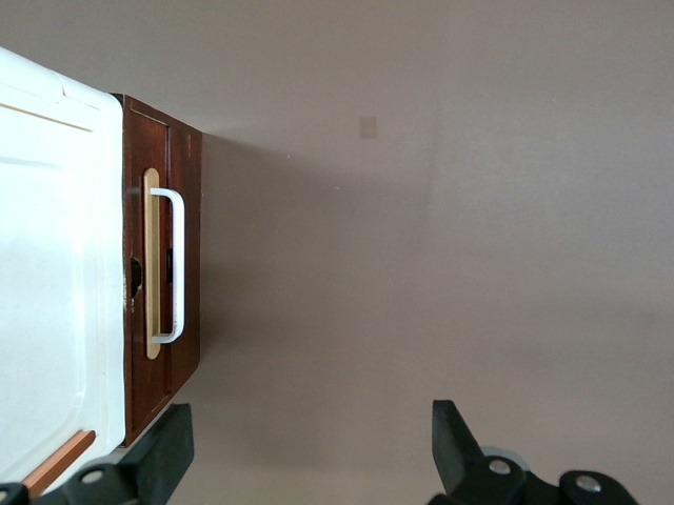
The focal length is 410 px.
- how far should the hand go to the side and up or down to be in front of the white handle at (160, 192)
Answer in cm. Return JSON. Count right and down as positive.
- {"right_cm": -17.4, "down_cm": -7.7}
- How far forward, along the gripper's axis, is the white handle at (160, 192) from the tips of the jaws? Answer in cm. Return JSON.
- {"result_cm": 27.9}
